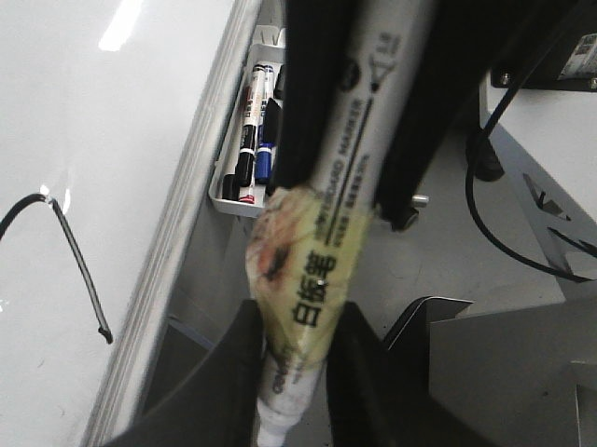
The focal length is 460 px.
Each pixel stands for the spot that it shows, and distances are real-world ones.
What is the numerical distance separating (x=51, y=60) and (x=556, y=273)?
50.8cm

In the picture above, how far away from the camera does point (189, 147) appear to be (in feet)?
0.88

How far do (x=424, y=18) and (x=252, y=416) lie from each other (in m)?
0.07

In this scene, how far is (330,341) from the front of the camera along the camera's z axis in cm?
9.3

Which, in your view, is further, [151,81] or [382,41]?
[151,81]

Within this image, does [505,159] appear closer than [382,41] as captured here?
No

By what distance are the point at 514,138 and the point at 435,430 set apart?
0.39m

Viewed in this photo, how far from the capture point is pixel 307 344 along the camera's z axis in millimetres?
96

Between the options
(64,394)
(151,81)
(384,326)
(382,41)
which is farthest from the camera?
(384,326)

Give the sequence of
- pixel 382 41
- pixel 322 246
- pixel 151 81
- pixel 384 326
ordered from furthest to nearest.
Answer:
pixel 384 326 > pixel 151 81 > pixel 322 246 > pixel 382 41

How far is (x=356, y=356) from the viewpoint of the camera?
0.09m

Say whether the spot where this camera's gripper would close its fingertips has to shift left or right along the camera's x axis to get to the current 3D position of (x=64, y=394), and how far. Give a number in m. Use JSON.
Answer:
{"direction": "left", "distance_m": 0.096}

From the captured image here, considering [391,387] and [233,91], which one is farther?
[233,91]

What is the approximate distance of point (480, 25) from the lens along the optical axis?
2.83 inches

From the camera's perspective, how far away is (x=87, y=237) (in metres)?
0.21

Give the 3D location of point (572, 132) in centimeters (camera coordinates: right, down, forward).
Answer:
(23.8, -6.3, 40.4)

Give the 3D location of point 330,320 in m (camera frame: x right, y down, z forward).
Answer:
(0.007, 0.024, 0.095)

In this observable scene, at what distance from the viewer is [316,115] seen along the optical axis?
74 millimetres

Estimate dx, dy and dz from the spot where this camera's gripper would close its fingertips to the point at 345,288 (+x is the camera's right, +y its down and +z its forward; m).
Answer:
(0.010, -0.016, -0.024)

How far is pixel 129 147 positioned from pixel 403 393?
20.4 centimetres

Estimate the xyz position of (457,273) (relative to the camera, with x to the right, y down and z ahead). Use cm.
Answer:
(38.9, 16.8, 113.5)

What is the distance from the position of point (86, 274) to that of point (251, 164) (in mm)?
251

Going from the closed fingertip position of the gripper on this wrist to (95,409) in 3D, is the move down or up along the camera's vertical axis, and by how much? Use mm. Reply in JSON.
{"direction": "down", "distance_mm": 54}

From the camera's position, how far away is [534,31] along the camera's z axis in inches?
14.97

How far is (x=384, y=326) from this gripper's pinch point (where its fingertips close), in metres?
1.00

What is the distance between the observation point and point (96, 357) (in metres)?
0.20

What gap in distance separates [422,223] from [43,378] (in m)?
1.09
